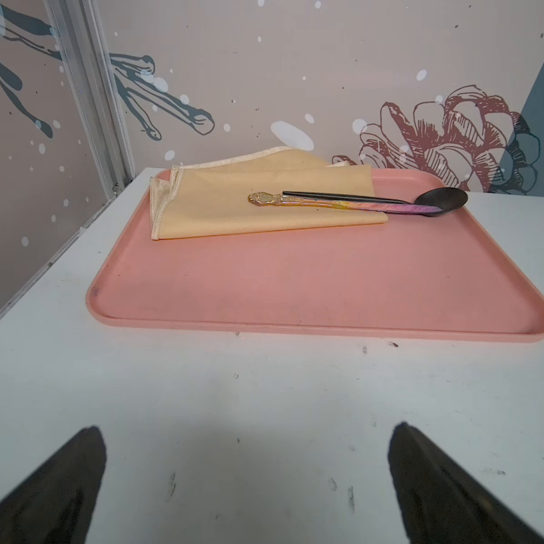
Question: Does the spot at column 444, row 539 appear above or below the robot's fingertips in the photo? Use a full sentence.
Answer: The spot at column 444, row 539 appears below the robot's fingertips in the photo.

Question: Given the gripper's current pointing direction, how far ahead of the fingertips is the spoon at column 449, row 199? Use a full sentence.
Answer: The axial distance from the jaws to the spoon at column 449, row 199 is 11.2 in.

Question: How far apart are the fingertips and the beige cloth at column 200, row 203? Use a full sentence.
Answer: From the fingertips, the distance to the beige cloth at column 200, row 203 comes to 11.8 in.

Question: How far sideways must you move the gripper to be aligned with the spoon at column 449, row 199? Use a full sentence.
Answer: In the left-right direction, the spoon at column 449, row 199 is displaced from the claw by 9.2 in to the right.

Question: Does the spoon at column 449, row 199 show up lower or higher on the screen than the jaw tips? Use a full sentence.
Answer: In the image, the spoon at column 449, row 199 appears higher than the jaw tips.

